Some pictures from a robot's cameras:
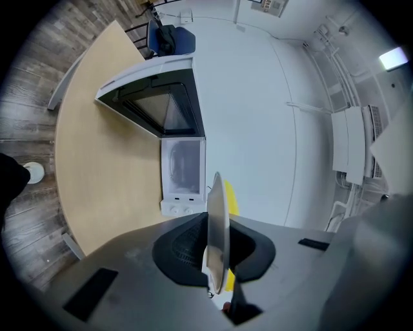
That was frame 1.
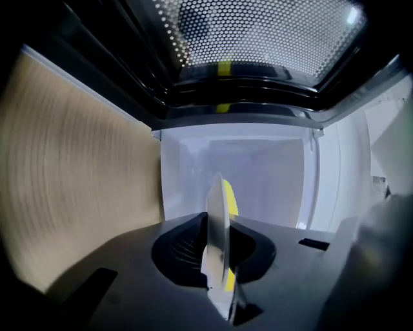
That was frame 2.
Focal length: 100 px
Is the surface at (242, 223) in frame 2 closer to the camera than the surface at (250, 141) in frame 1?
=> Yes.
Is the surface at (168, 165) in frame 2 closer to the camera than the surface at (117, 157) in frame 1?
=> Yes.
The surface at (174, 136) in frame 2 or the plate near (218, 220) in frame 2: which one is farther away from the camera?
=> The surface at (174, 136) in frame 2.
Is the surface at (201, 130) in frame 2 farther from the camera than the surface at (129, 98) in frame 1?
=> No.
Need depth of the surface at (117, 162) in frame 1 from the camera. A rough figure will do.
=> Roughly 22 centimetres.
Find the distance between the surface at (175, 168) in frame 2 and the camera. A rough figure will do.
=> Roughly 13 centimetres.
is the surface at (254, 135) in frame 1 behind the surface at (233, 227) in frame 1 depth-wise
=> Yes.
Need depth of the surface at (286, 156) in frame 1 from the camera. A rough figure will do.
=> Roughly 95 centimetres.
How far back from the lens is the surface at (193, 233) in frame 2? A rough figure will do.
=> Roughly 8 centimetres.
